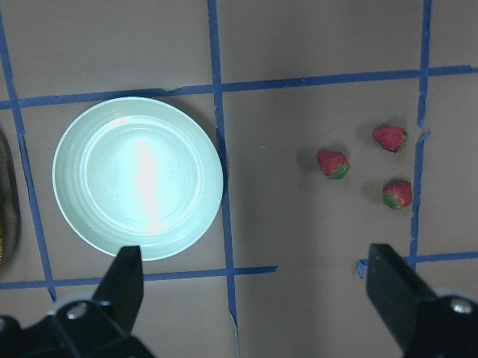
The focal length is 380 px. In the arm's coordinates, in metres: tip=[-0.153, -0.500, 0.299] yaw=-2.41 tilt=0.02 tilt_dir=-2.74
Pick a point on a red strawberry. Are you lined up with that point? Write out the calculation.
Red strawberry: pixel (334, 164)
Going straight down, the gripper lands at: (236, 142)
Error right in the picture ≈ 0.110 m
Error up in the picture ≈ -0.022 m
Picture right, in the arm's axes = (cos(yaw), sin(yaw)) = (cos(-2.41), sin(-2.41)) = (-0.744, -0.668)
Picture up, in the arm's axes = (-sin(yaw), cos(yaw)) = (0.668, -0.744)
Move = error right × picture right + error up × picture up = 0.110 × (-0.744, -0.668) + (-0.022) × (0.668, -0.744) = (-0.097, -0.057) m
Goal = tip + move = (-0.153, -0.500) + (-0.097, -0.057) = (-0.250, -0.557) m
Length of the move = √((-0.097)² + (-0.057)²) = 0.113 m
Lined up (within 0.02 m)? 0.113 ≥ 0.02, so no
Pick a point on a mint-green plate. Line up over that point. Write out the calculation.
Mint-green plate: pixel (137, 170)
Going straight down, the gripper lands at: (236, 142)
Error right in the picture ≈ -0.121 m
Error up in the picture ≈ -0.030 m
Picture right, in the arm's axes = (cos(yaw), sin(yaw)) = (cos(-2.41), sin(-2.41)) = (-0.744, -0.668)
Picture up, in the arm's axes = (-sin(yaw), cos(yaw)) = (0.668, -0.744)
Move = error right × picture right + error up × picture up = -0.121 × (-0.744, -0.668) + (-0.030) × (0.668, -0.744) = (0.070, 0.103) m
Goal = tip + move = (-0.153, -0.500) + (0.070, 0.103) = (-0.083, -0.397) m
Length of the move = √(0.070² + 0.103²) = 0.125 m
Lined up to begin with (within 0.02 m)? 0.125 ≥ 0.02, so no
